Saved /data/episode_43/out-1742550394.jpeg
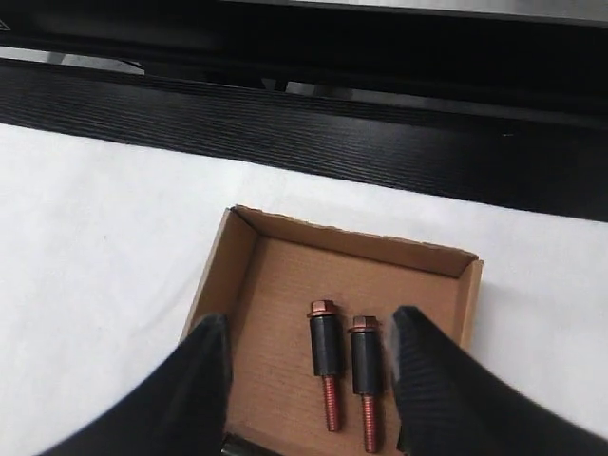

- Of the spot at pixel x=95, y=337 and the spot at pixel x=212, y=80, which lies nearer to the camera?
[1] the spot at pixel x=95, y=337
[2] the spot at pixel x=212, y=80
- [1]
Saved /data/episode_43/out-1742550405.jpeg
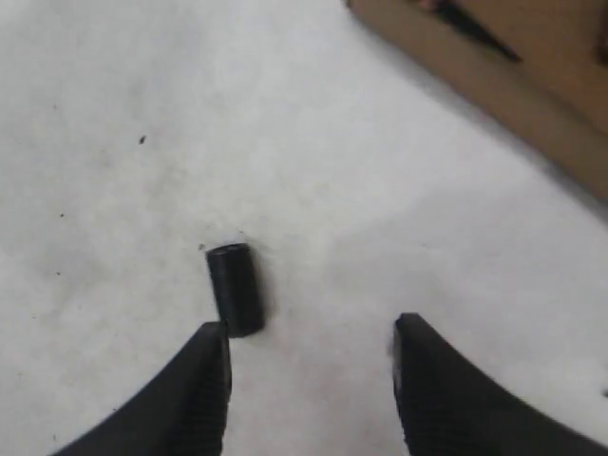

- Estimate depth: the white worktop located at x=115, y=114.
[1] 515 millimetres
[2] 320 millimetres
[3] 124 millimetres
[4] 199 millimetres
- [4]
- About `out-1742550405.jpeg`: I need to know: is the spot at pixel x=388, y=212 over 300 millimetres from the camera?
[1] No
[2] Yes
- [1]
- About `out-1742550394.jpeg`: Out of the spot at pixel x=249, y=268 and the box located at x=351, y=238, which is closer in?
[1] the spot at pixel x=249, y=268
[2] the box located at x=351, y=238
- [2]
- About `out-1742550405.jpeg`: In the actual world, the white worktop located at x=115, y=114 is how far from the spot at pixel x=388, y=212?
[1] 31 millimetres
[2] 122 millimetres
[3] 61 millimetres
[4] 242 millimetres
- [2]
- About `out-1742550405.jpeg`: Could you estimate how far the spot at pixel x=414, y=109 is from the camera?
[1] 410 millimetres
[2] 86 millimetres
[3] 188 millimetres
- [3]
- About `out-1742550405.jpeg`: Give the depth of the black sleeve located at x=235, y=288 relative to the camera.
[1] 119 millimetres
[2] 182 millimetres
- [2]
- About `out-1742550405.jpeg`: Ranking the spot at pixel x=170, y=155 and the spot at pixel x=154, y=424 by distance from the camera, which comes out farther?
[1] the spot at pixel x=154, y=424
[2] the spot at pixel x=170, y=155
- [2]
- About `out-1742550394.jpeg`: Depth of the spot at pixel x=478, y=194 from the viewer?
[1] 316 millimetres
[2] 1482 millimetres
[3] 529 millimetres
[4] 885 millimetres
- [1]
